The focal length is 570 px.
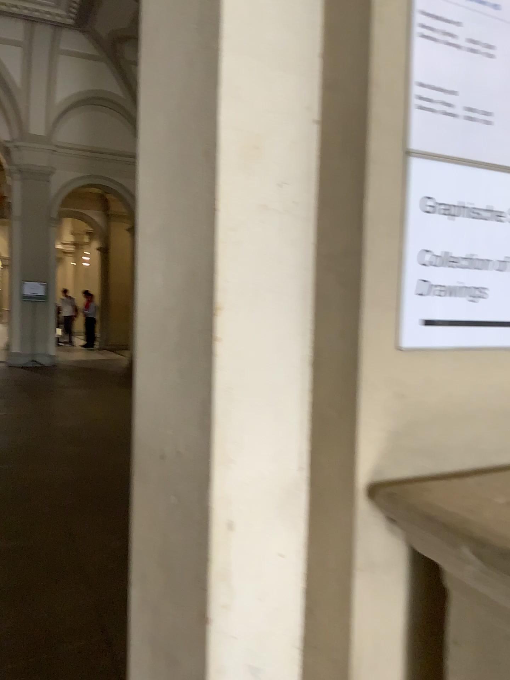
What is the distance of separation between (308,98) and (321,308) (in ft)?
1.19

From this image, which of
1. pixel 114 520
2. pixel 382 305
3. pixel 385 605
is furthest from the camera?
pixel 114 520

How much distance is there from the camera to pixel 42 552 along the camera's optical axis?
2.92 meters

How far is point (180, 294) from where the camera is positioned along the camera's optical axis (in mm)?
1040

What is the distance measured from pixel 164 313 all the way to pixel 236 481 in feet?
1.21

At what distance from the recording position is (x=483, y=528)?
654 mm

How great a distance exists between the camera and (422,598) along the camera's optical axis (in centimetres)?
83

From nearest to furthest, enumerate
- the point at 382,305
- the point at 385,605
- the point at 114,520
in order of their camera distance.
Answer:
the point at 382,305 < the point at 385,605 < the point at 114,520

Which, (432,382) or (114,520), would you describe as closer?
(432,382)

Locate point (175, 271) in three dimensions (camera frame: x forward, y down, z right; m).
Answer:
(1.14, -0.12, -0.16)

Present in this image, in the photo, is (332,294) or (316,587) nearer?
(332,294)

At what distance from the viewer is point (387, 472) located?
883 mm

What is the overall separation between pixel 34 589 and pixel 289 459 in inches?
83.2

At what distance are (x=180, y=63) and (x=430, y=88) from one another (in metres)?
0.42

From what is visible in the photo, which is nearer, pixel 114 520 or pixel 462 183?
pixel 462 183

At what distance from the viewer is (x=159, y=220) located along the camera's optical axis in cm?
117

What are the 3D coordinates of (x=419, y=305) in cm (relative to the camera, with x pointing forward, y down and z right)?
(91, -4, 27)

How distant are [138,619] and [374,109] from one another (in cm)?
112

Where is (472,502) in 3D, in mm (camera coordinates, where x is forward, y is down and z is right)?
(774, 232, 299)

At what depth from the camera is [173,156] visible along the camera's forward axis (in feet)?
3.94

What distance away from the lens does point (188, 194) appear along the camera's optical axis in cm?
99

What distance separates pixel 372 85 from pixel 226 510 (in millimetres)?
727

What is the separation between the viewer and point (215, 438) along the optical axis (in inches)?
37.6
